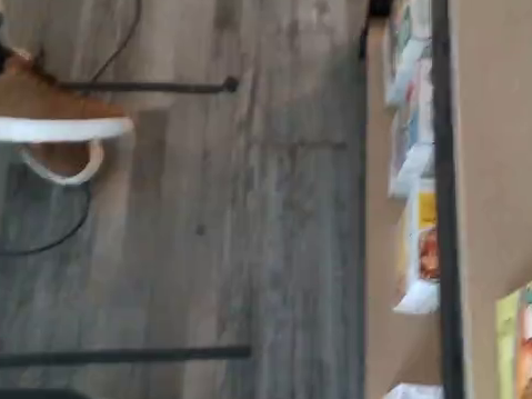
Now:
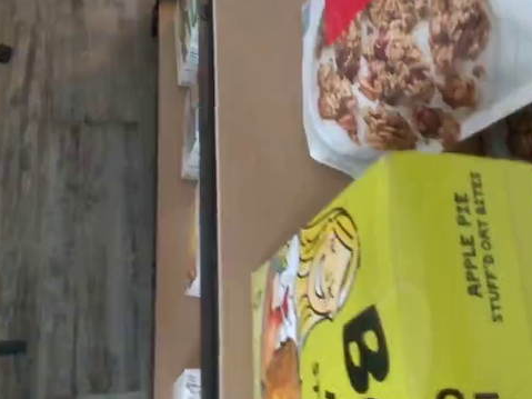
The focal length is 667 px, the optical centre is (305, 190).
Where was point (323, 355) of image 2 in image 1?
out of view
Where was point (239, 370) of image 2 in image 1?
[487, 394]
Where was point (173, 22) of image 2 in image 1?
[382, 46]
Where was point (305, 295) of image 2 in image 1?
out of view
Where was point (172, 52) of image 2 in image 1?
[380, 75]
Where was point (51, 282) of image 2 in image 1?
[272, 293]
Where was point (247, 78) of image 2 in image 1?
[485, 112]
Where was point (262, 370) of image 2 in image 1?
[515, 395]
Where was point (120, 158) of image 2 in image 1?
[331, 178]
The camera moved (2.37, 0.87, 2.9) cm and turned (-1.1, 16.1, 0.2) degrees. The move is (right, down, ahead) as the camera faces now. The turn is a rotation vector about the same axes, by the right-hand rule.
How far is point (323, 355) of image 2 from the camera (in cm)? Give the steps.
Same point in image 1: out of view, so can't triangulate
Depth by eye ≈ 20.7 cm
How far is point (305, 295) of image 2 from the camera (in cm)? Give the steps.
Same point in image 1: out of view, so can't triangulate
Depth by eye ≈ 22.9 cm
